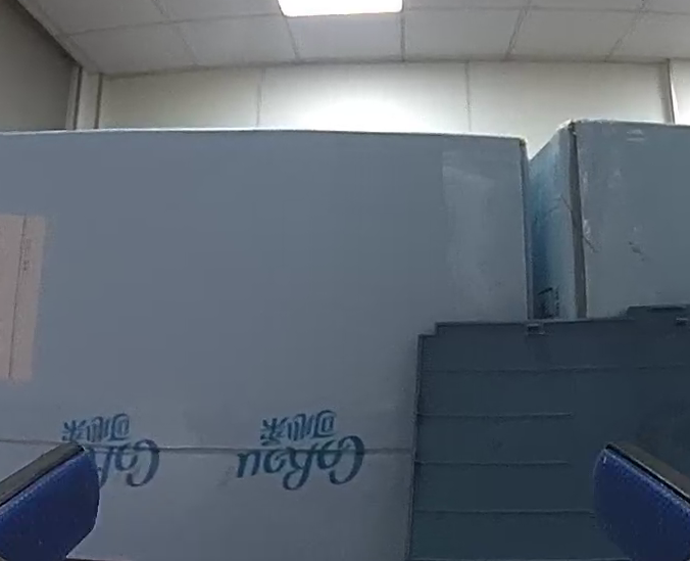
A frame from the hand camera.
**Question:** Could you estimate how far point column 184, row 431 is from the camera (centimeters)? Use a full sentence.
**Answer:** Point column 184, row 431 has a depth from the camera of 31.3 cm.

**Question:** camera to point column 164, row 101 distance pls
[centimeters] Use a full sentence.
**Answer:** Relative to the camera, point column 164, row 101 sits at a depth of 427.5 cm.

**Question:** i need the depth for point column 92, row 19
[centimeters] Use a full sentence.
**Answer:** From where the picture was taken, point column 92, row 19 is about 361.3 cm away.

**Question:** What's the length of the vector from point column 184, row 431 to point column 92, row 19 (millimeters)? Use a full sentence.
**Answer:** distance from point column 184, row 431 to point column 92, row 19 is roughly 3789 mm

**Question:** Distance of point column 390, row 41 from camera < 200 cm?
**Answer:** No.

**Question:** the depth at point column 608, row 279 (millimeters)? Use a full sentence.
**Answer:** The z-distance from the camera to point column 608, row 279 is 303 mm.

